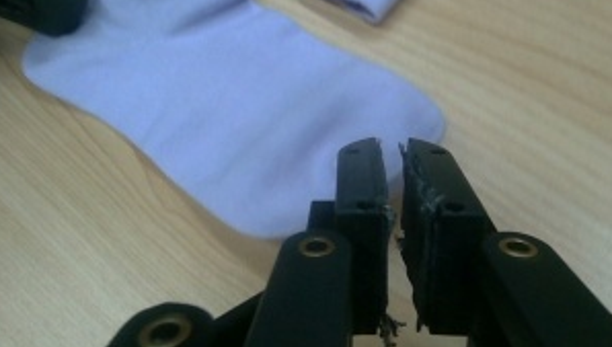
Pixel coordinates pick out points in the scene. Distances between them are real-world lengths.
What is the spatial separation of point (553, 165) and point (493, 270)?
0.111m

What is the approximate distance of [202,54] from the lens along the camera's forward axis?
19.0 centimetres

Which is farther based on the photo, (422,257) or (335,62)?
(335,62)

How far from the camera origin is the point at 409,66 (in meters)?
0.178

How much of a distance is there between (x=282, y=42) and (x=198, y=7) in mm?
41

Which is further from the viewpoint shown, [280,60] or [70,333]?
[280,60]

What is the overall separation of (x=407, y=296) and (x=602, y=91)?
4.41 inches

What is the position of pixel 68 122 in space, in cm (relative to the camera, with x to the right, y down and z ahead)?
(-9.5, -2.1, 18.8)

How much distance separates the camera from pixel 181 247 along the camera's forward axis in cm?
15.9

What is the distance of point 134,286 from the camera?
15.5 cm

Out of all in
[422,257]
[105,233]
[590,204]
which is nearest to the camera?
[422,257]

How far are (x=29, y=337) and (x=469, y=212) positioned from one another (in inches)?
5.85

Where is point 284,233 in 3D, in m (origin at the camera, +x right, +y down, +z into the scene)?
(-0.007, 0.019, 0.147)

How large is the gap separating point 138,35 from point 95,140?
5.0cm

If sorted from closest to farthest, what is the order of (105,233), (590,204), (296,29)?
1. (590,204)
2. (105,233)
3. (296,29)

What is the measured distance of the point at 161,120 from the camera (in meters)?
0.179

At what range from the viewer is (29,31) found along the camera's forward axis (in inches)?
8.42

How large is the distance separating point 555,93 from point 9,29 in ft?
0.793

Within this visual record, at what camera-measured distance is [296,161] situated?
0.161 metres

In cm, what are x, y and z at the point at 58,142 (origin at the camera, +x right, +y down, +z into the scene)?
(-9.7, -1.2, 18.5)

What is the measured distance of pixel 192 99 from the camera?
0.181 m

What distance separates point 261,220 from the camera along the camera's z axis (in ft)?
0.496
